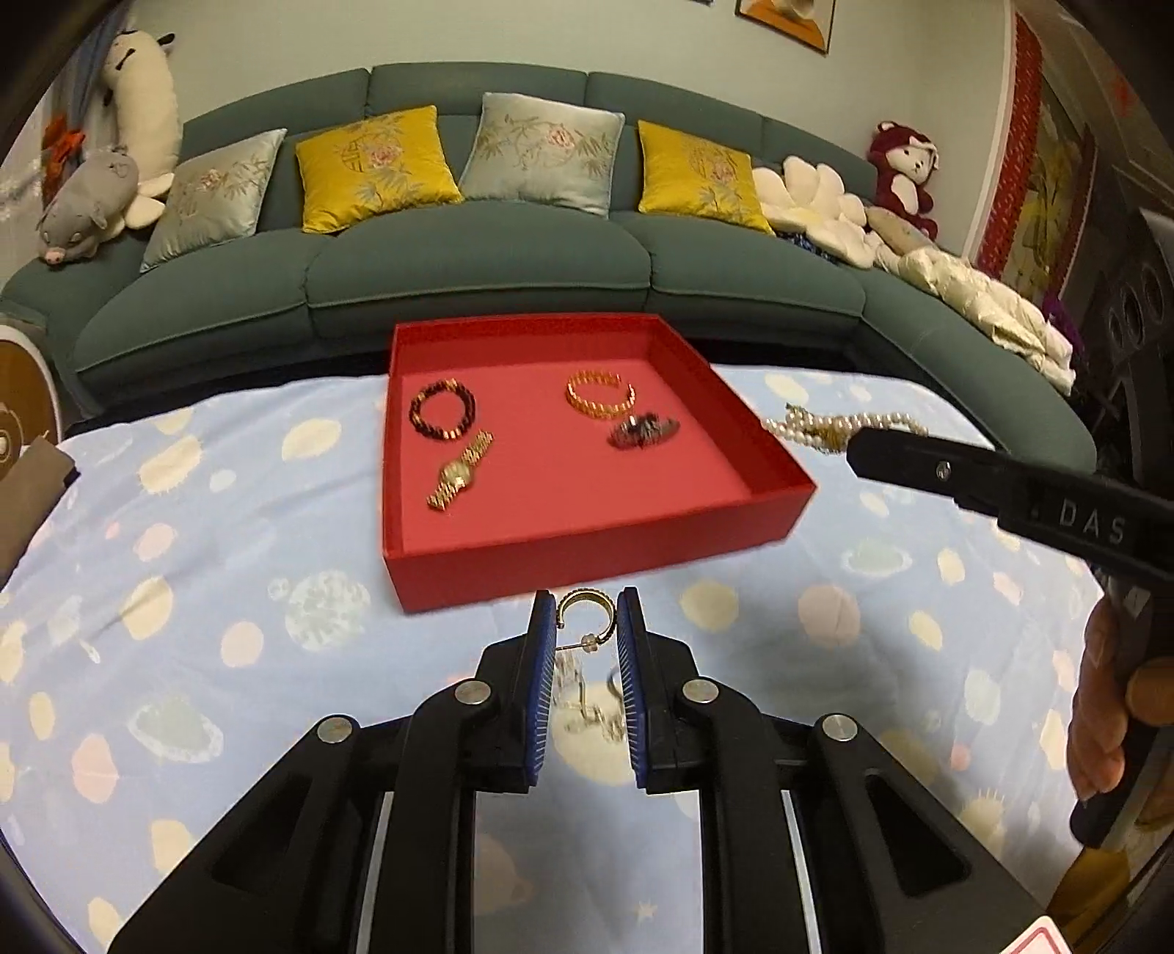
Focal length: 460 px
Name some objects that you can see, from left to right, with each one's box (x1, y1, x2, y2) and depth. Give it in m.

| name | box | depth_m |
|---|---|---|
| yellow pillow | [296, 106, 462, 233] | 0.816 |
| red tray | [382, 314, 814, 612] | 0.282 |
| gold wristwatch | [427, 431, 493, 511] | 0.277 |
| light green floral pillow | [459, 92, 624, 216] | 0.950 |
| gold bracelet | [566, 371, 636, 420] | 0.353 |
| yellow pillow | [638, 120, 773, 234] | 1.070 |
| white flower cushion | [753, 156, 875, 269] | 1.237 |
| pearl necklace | [762, 404, 929, 454] | 0.150 |

